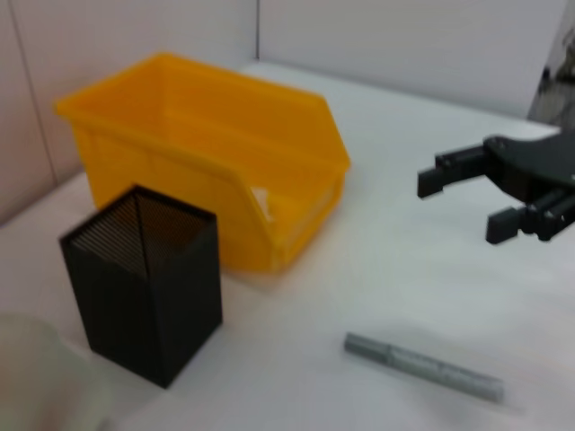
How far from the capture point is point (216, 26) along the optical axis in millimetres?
729

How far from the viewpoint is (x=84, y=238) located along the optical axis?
35.7 cm

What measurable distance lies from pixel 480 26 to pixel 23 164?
1.831ft

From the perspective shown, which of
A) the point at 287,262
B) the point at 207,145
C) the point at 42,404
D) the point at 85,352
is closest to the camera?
the point at 42,404

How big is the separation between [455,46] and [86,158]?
0.495 meters

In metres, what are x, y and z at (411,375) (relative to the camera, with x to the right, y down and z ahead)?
(0.093, 0.114, 0.397)

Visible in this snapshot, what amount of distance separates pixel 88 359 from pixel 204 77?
0.275 m

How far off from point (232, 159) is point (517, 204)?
0.297m

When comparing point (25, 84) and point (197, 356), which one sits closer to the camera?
point (197, 356)

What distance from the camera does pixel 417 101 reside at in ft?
2.451

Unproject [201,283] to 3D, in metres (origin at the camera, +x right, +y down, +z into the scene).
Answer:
(-0.054, 0.045, 0.371)

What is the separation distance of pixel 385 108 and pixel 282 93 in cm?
27.8

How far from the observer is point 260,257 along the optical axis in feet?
1.427

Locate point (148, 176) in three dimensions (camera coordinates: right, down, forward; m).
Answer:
(-0.109, -0.034, 0.452)

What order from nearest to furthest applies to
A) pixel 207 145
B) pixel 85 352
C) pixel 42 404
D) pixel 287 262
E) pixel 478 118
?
pixel 42 404, pixel 85 352, pixel 287 262, pixel 207 145, pixel 478 118

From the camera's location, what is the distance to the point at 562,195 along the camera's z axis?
28.1 cm

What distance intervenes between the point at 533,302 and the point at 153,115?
392 millimetres

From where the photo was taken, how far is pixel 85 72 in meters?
0.558

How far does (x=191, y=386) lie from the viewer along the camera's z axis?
38.3cm

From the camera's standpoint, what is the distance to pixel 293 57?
823 millimetres

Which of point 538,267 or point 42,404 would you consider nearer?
point 42,404

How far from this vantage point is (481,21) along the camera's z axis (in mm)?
693
